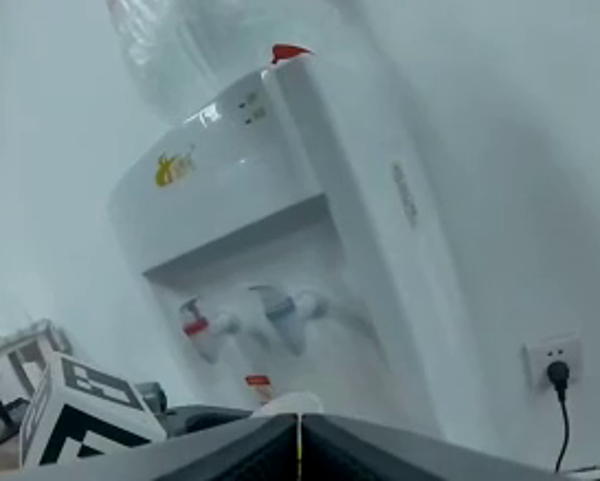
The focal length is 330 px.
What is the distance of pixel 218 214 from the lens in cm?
25.8

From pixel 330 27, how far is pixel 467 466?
0.41 metres

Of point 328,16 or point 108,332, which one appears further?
point 108,332

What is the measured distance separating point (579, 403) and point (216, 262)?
1.813 feet

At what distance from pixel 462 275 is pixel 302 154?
0.32 metres

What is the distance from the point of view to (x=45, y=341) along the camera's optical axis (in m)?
1.20

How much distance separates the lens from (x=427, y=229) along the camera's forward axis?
34.1 centimetres

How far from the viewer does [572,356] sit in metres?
0.37

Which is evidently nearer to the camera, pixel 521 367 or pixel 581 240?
pixel 581 240

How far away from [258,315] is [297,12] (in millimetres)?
317

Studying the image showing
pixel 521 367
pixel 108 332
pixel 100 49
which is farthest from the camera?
pixel 108 332

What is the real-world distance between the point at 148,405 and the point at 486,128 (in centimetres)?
44.3

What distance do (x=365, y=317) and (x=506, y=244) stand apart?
0.26 metres

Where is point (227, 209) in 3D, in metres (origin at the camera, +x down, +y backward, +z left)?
(-0.024, -0.253, 0.056)

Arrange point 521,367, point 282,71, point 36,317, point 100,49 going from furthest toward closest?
point 36,317
point 100,49
point 521,367
point 282,71

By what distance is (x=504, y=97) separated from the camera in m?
0.34

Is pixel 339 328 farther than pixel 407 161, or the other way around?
pixel 407 161

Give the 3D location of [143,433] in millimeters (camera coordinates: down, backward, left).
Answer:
(100, -149, 81)

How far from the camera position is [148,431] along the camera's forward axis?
151 mm

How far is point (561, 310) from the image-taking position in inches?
14.52

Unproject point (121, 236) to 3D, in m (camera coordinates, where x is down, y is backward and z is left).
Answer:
(-0.005, -0.331, 0.190)

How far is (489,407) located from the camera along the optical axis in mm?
445

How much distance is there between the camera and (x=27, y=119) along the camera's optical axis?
90.2 cm
